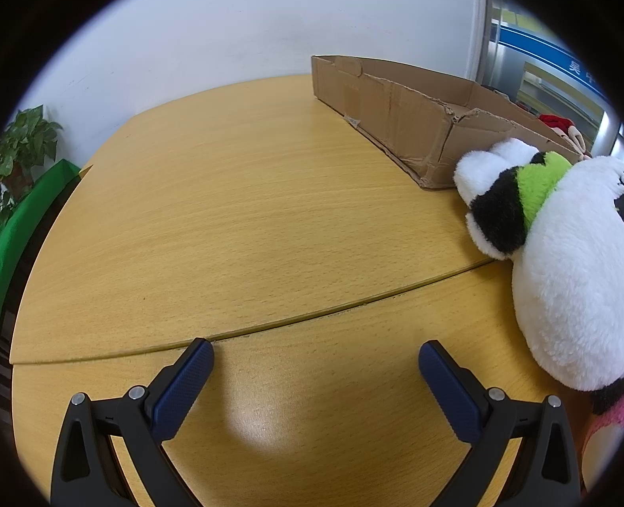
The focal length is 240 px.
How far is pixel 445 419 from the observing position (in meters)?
0.09

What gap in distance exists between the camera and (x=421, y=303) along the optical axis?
13.6cm

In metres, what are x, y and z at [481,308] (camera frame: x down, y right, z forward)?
(0.035, 0.114, 0.131)

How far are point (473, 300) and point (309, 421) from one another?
4.97 inches

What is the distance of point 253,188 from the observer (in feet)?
0.67

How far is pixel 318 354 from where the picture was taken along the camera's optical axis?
119mm

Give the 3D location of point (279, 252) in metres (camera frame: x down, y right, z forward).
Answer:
(-0.001, -0.021, 0.160)

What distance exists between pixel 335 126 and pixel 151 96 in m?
0.57

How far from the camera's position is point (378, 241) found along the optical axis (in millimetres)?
166

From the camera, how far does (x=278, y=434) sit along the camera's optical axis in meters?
0.09

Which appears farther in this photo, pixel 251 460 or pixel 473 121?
pixel 473 121

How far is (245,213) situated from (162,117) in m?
0.43

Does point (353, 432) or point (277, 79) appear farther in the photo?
point (277, 79)

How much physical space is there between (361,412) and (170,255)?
0.16 metres

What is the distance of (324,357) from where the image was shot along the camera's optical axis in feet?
0.39

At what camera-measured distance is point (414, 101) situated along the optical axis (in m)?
0.17

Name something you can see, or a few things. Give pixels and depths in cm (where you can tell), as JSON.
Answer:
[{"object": "white wall", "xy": [194, 46]}, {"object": "torn cardboard box", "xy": [412, 113], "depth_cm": 18.0}]

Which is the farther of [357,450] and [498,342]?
[498,342]
